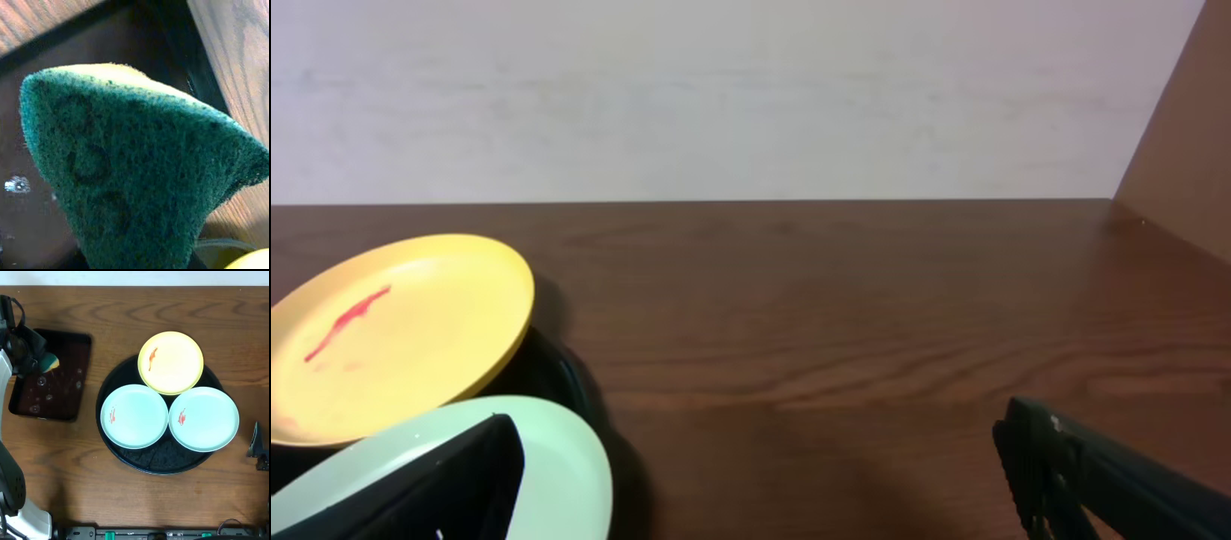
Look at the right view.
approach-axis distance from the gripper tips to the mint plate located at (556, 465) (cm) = 11.5
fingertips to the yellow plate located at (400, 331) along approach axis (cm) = 21.9
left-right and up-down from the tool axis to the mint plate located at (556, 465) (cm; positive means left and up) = [+10.0, -12.9]
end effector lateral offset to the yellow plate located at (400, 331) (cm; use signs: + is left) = +24.7
